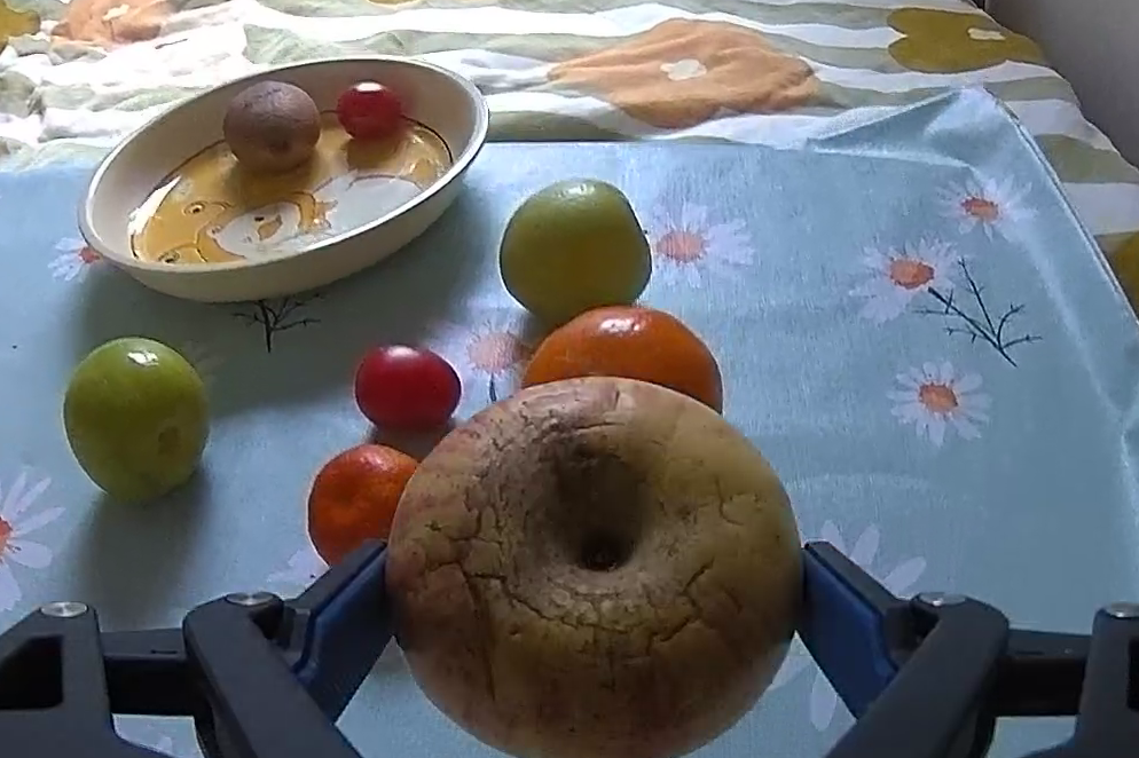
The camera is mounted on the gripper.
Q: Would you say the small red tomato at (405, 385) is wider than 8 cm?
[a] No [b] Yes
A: a
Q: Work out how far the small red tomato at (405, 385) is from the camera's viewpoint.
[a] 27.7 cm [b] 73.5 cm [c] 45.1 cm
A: a
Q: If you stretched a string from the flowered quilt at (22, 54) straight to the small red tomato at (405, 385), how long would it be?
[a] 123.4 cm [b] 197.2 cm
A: a
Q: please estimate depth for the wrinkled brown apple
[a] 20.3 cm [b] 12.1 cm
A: b
